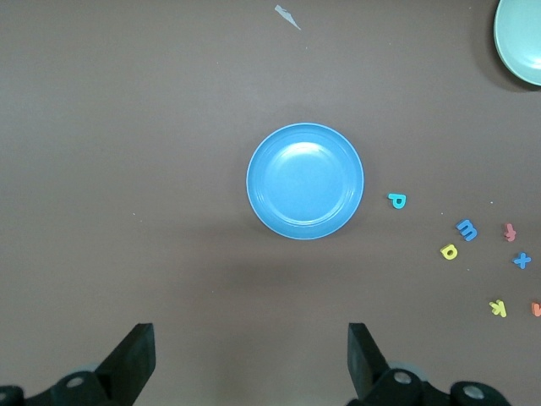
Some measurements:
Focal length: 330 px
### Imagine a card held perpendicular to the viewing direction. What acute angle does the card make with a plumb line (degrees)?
81°

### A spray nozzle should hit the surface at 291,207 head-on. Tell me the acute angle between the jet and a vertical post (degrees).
5°

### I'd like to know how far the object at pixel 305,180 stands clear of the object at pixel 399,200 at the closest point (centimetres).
5.2 cm

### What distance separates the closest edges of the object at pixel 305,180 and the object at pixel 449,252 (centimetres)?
17.9 cm

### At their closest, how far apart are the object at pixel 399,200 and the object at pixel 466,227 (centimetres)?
10.3 cm

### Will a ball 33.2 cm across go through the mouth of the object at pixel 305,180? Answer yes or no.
no

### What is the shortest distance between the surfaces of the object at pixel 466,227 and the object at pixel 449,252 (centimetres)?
2.3 cm

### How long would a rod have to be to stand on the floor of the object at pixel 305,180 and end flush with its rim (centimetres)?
2.0 cm

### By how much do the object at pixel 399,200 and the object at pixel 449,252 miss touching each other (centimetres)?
10.9 cm

